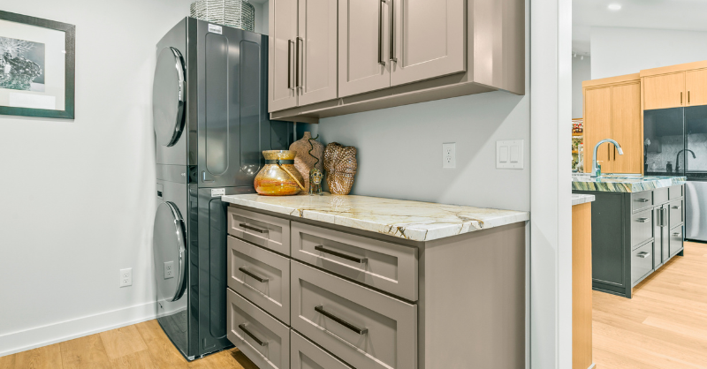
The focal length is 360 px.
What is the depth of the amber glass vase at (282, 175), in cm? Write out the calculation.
Endpoints: (253, 181), (303, 181)
Actual span ≈ 28.7 cm
Span in pixels = 303 − 253 = 50 px
Depth = focal length × actual span / span in pixels = 360 × 28.7 / 50 = 206.6 cm
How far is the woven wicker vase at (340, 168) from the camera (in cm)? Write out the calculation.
Endpoints: (338, 143), (338, 194)
Actual span ≈ 30.6 cm
Span in pixels = 194 − 143 = 51 px
Depth = focal length × actual span / span in pixels = 360 × 30.6 / 51 = 216.0 cm
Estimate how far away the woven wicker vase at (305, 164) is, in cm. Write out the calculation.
Endpoints: (308, 131), (304, 193)
Actual span ≈ 39.6 cm
Span in pixels = √((308 − 304)² + (193 − 131)²) = 62 px
Depth = focal length × actual span / span in pixels = 360 × 39.6 / 62 = 229.9 cm
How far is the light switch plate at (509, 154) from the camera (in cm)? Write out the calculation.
Endpoints: (510, 139), (510, 168)
Actual span ≈ 11.3 cm
Span in pixels = 168 − 139 = 29 px
Depth = focal length × actual span / span in pixels = 360 × 11.3 / 29 = 140.3 cm
